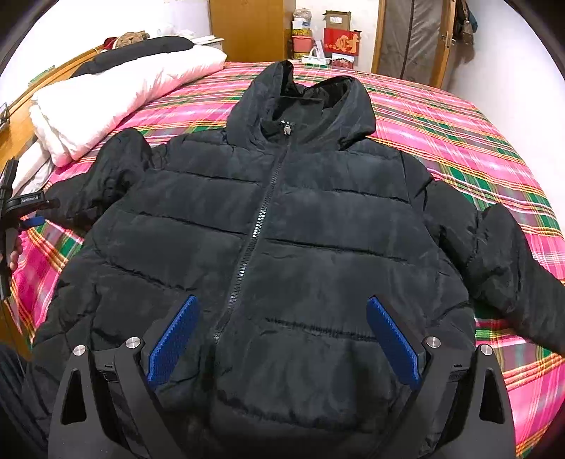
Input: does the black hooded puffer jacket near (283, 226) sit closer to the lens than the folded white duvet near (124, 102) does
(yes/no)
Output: yes
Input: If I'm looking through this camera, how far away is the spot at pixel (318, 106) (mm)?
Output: 328
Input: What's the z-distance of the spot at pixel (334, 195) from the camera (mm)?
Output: 241
